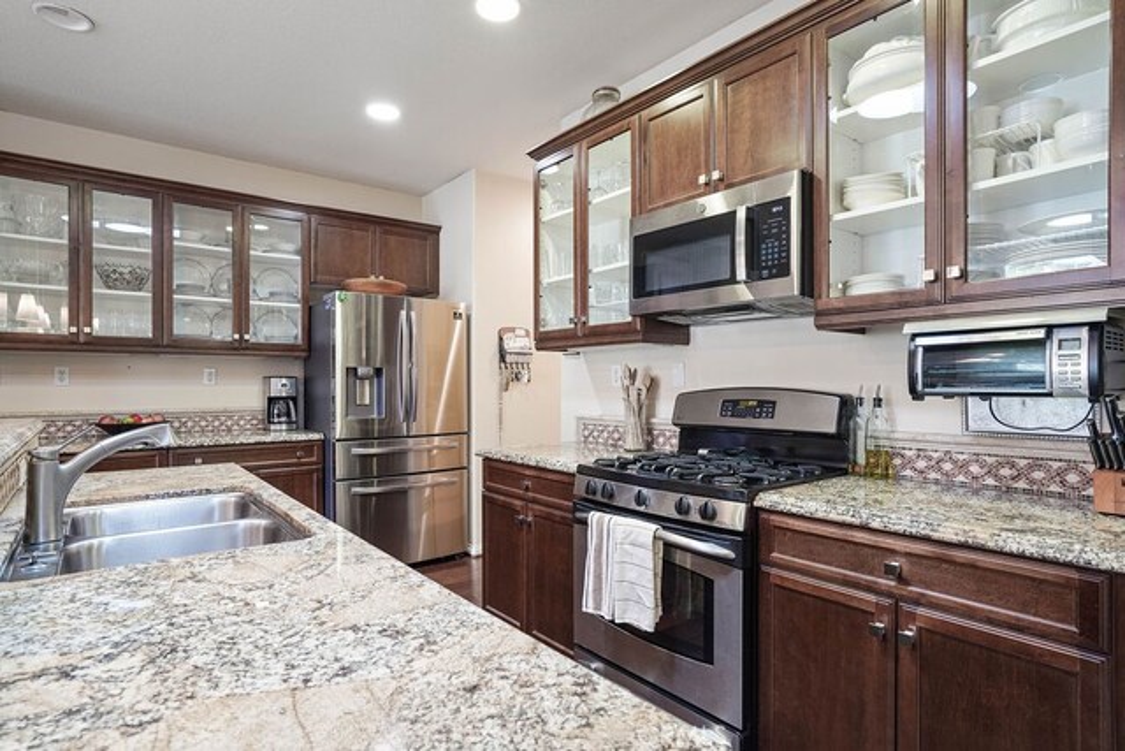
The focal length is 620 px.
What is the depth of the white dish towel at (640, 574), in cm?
195.6
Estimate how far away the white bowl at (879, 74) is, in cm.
190.4
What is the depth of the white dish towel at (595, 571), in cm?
208.0
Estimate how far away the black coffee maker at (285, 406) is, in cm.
416.8
